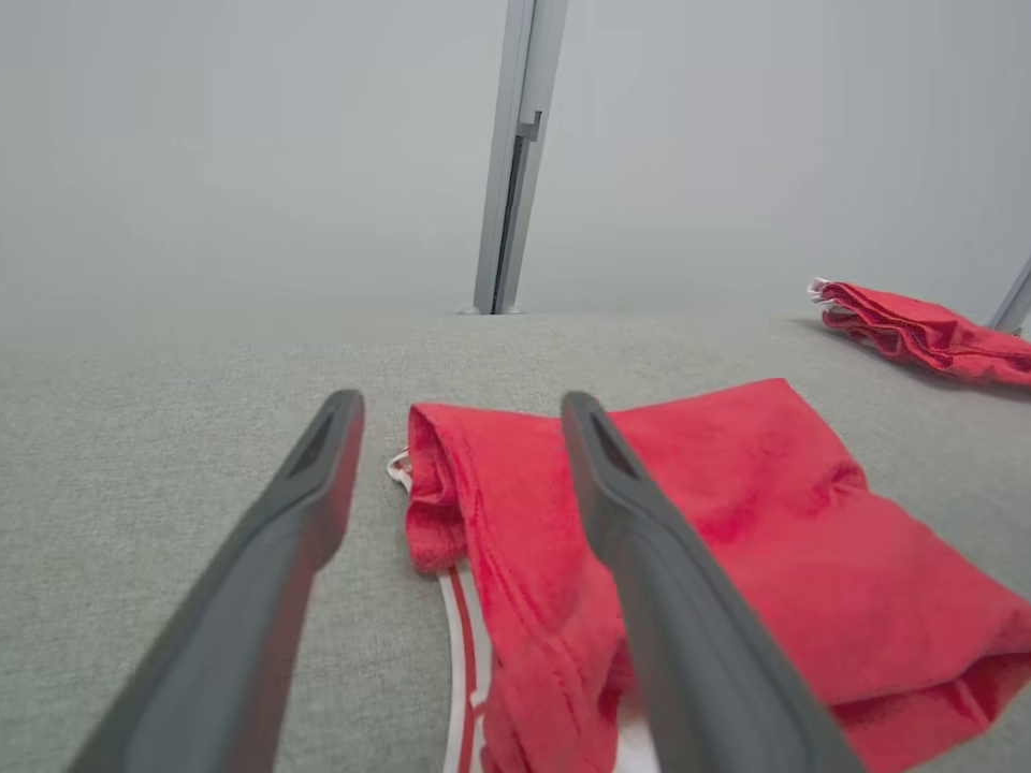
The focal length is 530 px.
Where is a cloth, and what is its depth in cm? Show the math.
Position in the image: (941, 338)
Endpoints: (934, 374), (956, 312)
Size in pixels = sqrt((956 - 934)^2 + (374 - 312)^2) = 66 px
Physical size: about 5.2 cm
Depth = focal length * physical size / size in pixels = 530 * 5.2 / 66 = 41.8 cm
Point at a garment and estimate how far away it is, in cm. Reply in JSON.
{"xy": [759, 538], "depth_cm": 19.6}
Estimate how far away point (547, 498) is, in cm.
21.7
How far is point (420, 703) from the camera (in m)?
0.17
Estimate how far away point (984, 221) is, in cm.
92.4
